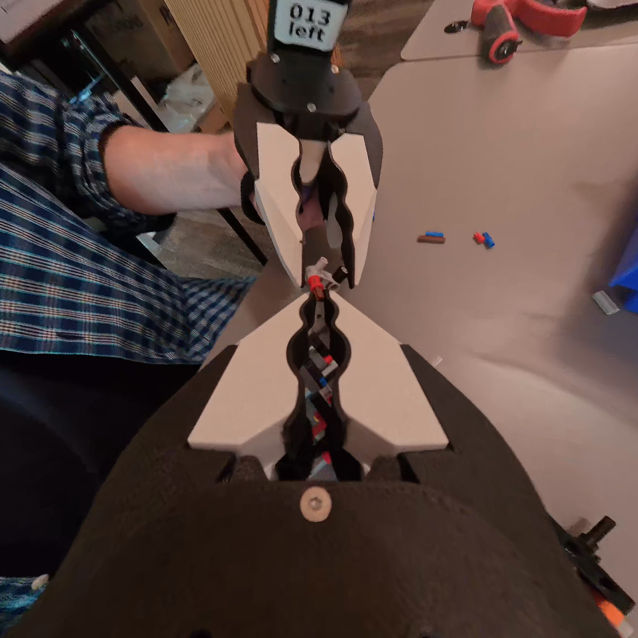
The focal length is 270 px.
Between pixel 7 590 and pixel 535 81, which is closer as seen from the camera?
pixel 7 590

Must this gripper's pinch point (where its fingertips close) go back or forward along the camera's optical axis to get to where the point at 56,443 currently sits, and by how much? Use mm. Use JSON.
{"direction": "forward", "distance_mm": 64}

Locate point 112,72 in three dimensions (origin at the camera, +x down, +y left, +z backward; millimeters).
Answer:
(-420, 352, -455)

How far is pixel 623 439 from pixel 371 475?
204 mm

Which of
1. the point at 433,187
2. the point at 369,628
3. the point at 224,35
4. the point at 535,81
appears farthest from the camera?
the point at 224,35

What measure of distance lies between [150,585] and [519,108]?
1.446ft

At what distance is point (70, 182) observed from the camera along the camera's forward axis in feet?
0.970

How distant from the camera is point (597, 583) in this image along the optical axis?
0.408ft

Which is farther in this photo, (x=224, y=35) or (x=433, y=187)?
(x=224, y=35)

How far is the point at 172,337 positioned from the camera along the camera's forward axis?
326 mm

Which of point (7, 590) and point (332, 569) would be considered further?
point (7, 590)

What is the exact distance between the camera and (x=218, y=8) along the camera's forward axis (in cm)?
35.2

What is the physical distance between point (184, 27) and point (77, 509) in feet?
2.026

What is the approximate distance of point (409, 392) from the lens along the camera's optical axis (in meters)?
0.077

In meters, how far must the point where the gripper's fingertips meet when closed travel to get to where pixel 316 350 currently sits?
0.078

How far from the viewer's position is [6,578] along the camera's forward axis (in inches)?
8.02

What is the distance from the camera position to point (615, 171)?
0.758ft

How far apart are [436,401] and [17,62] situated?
0.704m

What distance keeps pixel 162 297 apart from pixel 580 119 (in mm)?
481

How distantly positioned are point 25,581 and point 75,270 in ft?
0.827

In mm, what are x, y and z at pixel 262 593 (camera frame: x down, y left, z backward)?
(41, 8, -40)

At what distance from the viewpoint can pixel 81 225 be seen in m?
0.266

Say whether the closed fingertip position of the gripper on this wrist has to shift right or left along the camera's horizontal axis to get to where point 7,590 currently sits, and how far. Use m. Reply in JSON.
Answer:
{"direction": "left", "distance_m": 0.241}

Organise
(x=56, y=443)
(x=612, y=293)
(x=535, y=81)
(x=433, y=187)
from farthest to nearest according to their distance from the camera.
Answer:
(x=535, y=81) → (x=433, y=187) → (x=56, y=443) → (x=612, y=293)

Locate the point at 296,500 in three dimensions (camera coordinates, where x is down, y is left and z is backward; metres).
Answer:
(0.034, 0.004, -0.050)

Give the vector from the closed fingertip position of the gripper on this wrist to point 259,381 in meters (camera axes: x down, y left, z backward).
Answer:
(0.033, 0.018, 0.072)

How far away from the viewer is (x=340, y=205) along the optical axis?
6.44 inches
